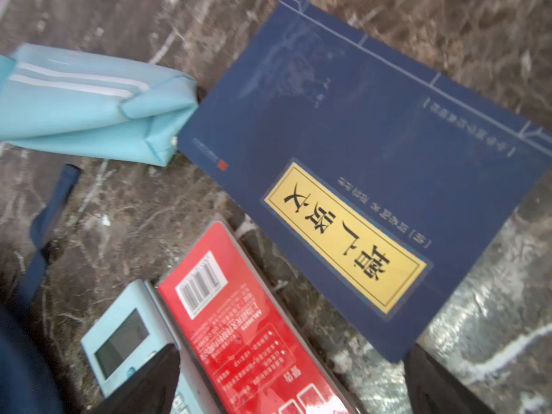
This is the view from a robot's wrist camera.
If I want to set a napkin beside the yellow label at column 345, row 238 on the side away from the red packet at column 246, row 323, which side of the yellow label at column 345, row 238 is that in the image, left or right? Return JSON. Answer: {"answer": "right"}
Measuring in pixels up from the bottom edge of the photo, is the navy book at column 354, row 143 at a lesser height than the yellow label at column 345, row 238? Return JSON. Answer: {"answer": "no"}
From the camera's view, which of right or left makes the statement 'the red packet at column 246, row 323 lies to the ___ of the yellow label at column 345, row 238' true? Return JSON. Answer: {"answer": "left"}
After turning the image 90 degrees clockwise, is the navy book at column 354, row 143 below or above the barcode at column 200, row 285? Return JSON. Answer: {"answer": "below"}
